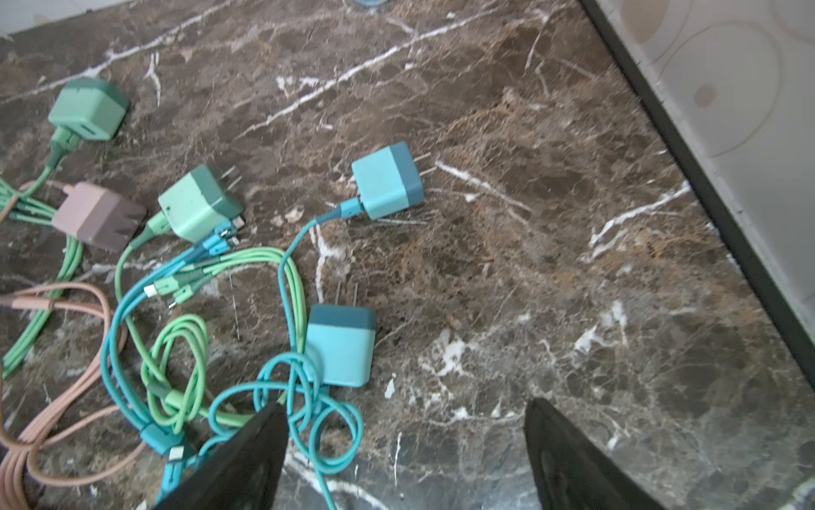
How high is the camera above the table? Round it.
21 cm
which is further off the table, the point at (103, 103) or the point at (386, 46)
the point at (103, 103)
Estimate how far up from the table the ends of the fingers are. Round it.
10 cm
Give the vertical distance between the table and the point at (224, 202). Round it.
2 cm
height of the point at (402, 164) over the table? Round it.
3 cm
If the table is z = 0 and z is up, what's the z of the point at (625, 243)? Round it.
0 cm
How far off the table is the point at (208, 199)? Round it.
3 cm
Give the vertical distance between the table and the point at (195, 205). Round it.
3 cm
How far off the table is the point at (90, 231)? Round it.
3 cm
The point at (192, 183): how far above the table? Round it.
3 cm
